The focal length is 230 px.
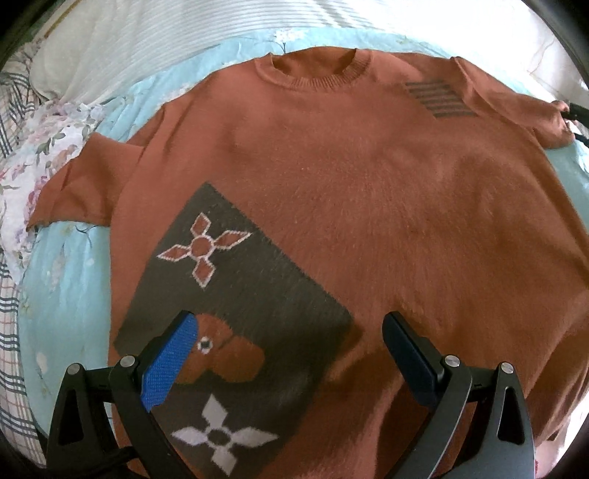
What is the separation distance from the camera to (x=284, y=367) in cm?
11.6

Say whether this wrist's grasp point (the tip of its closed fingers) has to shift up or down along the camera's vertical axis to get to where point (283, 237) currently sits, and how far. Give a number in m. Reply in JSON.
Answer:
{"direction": "up", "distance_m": 0.042}

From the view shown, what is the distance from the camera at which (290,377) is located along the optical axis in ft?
0.372

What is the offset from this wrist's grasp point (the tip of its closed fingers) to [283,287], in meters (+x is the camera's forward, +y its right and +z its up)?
(0.007, -0.004, 0.011)

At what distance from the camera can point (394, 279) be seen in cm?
13.0

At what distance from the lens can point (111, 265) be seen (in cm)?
15.9

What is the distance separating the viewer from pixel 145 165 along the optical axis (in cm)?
19.5

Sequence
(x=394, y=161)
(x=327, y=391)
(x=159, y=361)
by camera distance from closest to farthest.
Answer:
(x=159, y=361), (x=327, y=391), (x=394, y=161)

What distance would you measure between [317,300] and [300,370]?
4.2 centimetres

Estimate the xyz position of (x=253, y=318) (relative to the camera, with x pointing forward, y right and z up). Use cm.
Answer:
(13.1, -2.2, -4.3)

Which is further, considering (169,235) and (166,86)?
(166,86)

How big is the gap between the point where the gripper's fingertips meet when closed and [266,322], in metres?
0.016

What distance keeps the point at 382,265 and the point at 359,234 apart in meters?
0.026

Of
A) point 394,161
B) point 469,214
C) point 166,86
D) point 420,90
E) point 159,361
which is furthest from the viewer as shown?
point 166,86

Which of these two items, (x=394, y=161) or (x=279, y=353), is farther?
(x=394, y=161)

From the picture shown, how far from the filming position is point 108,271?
17.4 centimetres

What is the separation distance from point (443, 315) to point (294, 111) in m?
0.229

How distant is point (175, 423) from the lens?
0.103m

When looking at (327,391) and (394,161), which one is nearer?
(327,391)

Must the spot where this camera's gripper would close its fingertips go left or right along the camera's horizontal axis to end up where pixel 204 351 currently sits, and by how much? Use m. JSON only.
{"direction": "left", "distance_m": 0.053}

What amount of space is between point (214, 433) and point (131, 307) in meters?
0.112

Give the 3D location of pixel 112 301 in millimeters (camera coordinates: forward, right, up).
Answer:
(148, -153, -46)

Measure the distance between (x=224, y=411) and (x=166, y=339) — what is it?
0.066 metres

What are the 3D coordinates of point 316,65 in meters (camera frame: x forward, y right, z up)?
(0.236, 0.037, 0.248)

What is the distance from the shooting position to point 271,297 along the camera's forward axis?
0.136 metres

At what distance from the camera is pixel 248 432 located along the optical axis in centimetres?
9.9

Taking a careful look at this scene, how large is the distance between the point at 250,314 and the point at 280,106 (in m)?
0.214
